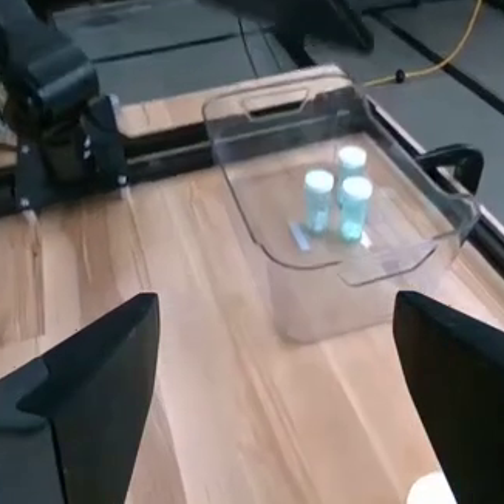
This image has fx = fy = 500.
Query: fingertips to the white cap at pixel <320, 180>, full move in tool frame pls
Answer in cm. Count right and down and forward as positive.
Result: [7.0, 7.1, 36.3]
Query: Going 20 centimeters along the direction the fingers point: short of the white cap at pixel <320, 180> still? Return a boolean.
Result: True
